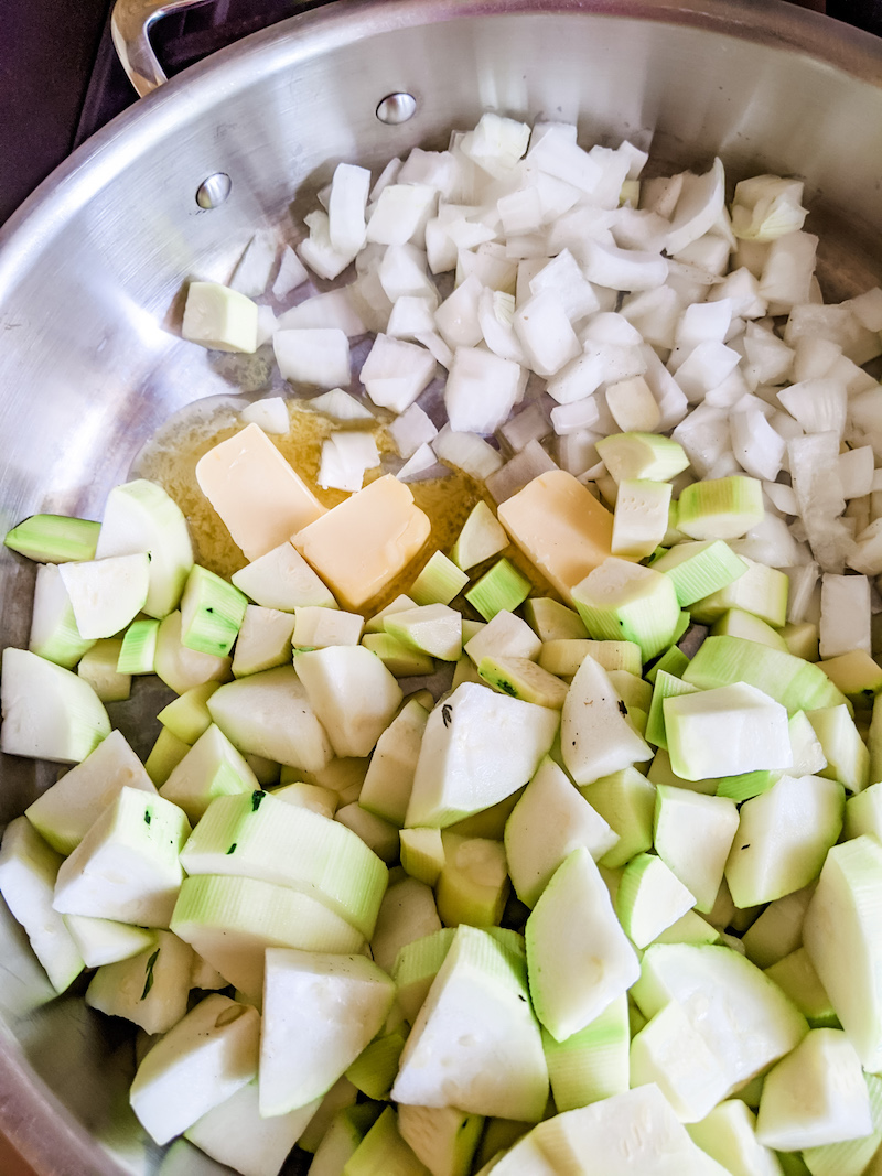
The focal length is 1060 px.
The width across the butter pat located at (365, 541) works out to two centimetres.
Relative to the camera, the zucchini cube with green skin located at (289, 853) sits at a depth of twenty-two centimetres.
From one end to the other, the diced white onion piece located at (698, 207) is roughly three centimetres.
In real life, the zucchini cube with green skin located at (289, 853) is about four centimetres long.
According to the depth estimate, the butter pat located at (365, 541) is twenty-seven centimetres from the camera.
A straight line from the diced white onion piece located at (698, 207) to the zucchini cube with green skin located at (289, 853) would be twenty centimetres long.
